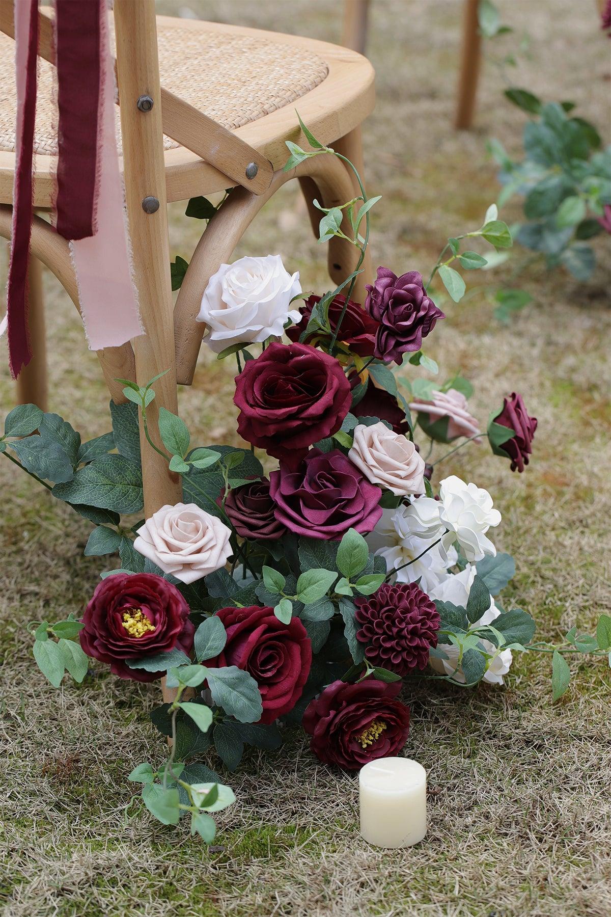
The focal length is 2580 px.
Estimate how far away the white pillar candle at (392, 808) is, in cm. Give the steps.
Opposite edges: (392, 756), (392, 848)
Real size ~ 6.9 cm
Apparent size = 848 - 756 = 92 px
Distance = focal length * real size / apparent size = 2580 * 6.9 / 92 = 193.5 cm
